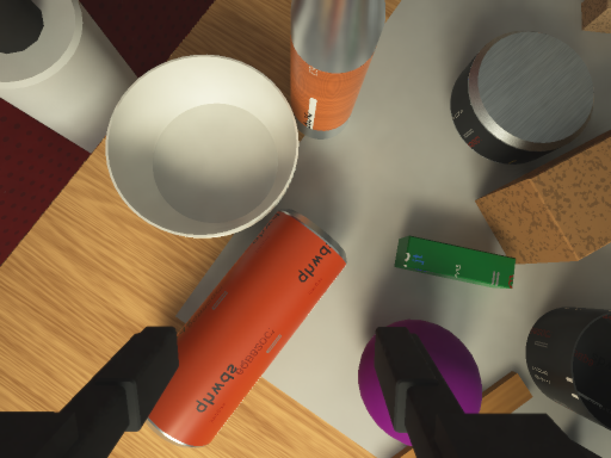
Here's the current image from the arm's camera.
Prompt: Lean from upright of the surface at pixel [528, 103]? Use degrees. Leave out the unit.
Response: 90

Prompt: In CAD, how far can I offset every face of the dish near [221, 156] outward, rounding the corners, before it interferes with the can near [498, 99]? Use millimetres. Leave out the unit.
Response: 116

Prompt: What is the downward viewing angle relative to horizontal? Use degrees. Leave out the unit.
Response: 82

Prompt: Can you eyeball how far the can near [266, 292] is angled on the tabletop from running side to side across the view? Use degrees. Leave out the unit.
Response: 52

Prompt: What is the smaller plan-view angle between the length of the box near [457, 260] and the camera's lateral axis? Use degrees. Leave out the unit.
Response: 12

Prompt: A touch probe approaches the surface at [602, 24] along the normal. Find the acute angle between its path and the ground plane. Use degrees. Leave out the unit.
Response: 0

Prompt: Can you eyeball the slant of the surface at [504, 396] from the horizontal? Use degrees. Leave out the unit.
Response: 0

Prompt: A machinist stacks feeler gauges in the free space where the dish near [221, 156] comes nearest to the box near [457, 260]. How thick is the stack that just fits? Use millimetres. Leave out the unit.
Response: 82

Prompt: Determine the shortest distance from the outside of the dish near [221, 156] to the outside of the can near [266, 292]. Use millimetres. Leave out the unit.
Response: 3

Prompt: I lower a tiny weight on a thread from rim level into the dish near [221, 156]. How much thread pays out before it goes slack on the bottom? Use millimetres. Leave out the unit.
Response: 35

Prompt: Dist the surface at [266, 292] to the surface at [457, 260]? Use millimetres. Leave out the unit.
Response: 123

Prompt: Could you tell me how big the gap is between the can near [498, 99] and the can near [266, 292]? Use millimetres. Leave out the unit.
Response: 123

